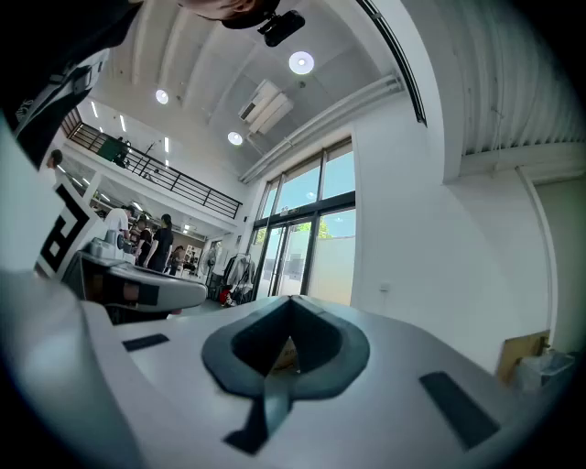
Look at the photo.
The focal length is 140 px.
(1) Is the surface at (216, 256) nearer the camera than the surface at (328, 204), or is it the reverse? Reply in plain English.
Solution: The surface at (328, 204) is closest.
(2) I need to know which is nearer the camera, the surface at (194, 166) or the surface at (408, 194). Reply in plain English.
Solution: The surface at (408, 194) is nearer.
(3) Camera distance of the surface at (411, 246)? Reply in plain English.
Solution: It's about 1.20m away.
(4) is the surface at (403, 251) more distant from the lens than the surface at (374, 113)
Solution: Nope.
